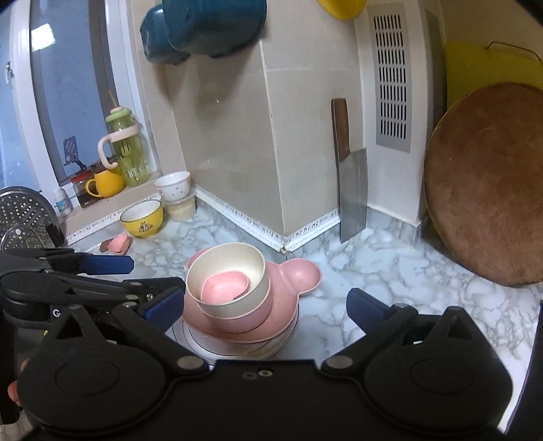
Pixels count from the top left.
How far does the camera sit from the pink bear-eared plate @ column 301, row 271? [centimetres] roughly 40 cm
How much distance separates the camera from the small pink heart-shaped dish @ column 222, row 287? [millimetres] roughly 363 mm
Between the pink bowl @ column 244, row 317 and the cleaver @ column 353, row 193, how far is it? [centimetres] roughly 34 cm
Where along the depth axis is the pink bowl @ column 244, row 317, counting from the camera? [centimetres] roughly 31 cm
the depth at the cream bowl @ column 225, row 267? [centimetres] roughly 37 cm
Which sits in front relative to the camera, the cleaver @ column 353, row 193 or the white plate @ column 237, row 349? the white plate
